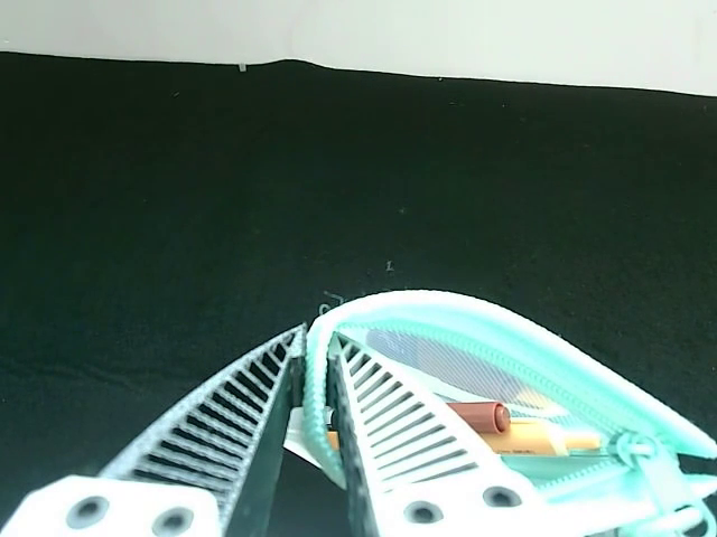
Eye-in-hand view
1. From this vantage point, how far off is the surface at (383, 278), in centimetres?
32 centimetres
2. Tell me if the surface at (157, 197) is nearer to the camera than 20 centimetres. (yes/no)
no
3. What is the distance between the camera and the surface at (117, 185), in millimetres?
345 millimetres
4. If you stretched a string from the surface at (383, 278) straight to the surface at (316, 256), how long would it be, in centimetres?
5 centimetres
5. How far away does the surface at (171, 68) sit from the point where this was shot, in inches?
15 inches
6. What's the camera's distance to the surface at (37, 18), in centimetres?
40 centimetres
